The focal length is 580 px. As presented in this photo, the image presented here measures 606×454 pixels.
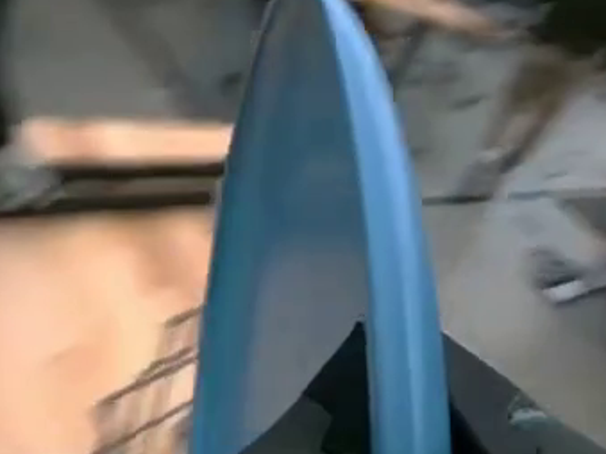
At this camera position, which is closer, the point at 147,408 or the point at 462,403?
the point at 462,403

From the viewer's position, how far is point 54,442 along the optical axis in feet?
1.403

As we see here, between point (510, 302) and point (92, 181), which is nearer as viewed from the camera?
point (92, 181)

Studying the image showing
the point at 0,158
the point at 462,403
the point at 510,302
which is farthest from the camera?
the point at 510,302

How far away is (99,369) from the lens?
0.490 meters

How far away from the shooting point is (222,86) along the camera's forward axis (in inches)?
109.32

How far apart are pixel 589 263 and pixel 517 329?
968mm

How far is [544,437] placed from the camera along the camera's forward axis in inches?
2.44

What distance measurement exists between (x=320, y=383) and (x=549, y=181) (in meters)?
3.723

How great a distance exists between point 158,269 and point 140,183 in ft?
0.423

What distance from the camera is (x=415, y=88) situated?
3637mm

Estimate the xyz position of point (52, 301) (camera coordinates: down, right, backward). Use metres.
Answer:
(0.067, -0.223, -0.530)

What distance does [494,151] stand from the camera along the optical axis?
3.513 meters

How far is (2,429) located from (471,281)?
2.198 meters

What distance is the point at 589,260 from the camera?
117.59 inches

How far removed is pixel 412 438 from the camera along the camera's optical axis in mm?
63

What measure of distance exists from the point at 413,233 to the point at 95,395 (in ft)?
1.485

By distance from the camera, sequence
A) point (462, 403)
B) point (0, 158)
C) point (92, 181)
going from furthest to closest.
point (92, 181) → point (0, 158) → point (462, 403)

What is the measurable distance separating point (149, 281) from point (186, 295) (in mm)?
40

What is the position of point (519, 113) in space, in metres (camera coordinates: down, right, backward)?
(-0.683, 1.303, -3.429)

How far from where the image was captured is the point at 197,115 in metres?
2.471

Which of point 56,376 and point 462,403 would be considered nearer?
point 462,403

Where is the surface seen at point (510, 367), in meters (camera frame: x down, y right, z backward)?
(0.508, 0.753, -2.048)
